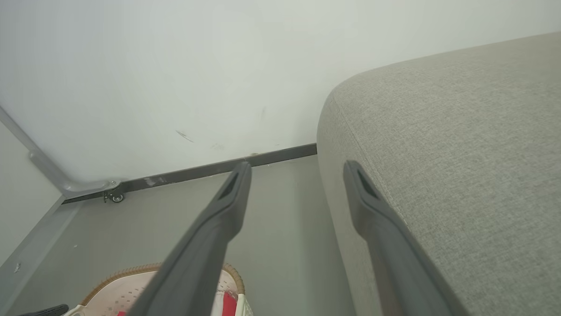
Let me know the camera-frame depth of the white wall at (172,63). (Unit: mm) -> Approximately 627 mm
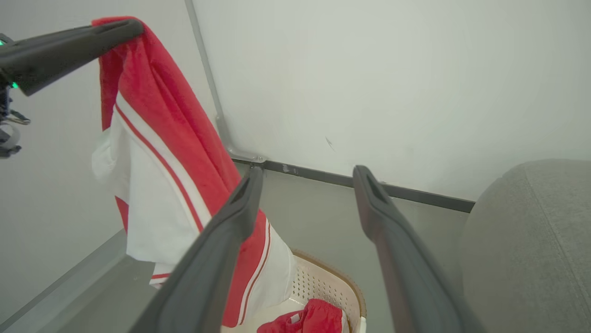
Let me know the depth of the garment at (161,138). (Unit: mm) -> Approximately 168 mm
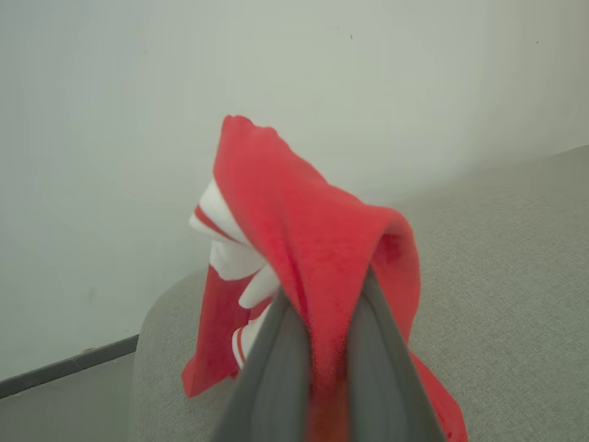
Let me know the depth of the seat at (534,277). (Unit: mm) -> Approximately 327 mm
